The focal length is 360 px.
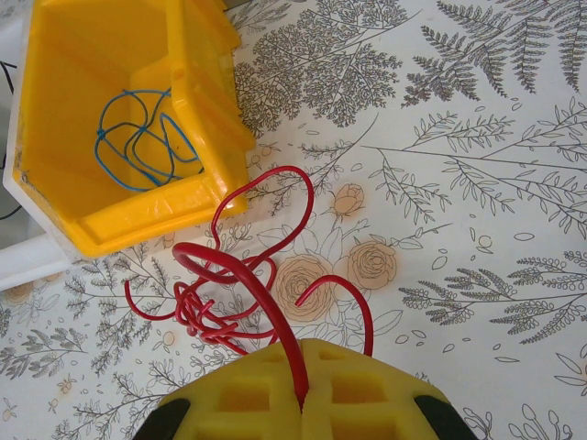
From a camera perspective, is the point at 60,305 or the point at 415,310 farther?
the point at 60,305

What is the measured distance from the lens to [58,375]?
0.259m

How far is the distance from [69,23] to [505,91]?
11.39 inches

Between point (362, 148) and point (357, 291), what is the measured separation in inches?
3.28

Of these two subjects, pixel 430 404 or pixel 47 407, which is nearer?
pixel 430 404

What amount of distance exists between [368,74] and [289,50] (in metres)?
0.064

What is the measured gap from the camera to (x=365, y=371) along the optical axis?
2.83 inches

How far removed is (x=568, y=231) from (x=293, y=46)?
7.88 inches

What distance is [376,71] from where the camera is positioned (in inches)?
8.64

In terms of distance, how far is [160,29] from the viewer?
27.4 cm

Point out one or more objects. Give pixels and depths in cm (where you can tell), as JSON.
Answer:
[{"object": "yellow bin", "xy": [198, 82], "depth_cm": 17.8}, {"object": "flowered table", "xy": [478, 183], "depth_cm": 18.0}, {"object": "blue cable", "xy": [138, 137]}]

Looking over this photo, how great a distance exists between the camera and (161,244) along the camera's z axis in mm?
251

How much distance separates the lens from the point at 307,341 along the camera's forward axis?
0.089 m

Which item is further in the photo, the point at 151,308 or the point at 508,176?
the point at 151,308

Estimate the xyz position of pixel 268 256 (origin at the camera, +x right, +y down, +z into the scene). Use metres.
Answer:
(-0.017, 0.022, 0.212)

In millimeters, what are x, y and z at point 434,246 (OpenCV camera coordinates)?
(70, 13, 181)

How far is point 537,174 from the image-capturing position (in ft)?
0.560

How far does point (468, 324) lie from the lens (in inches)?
6.55
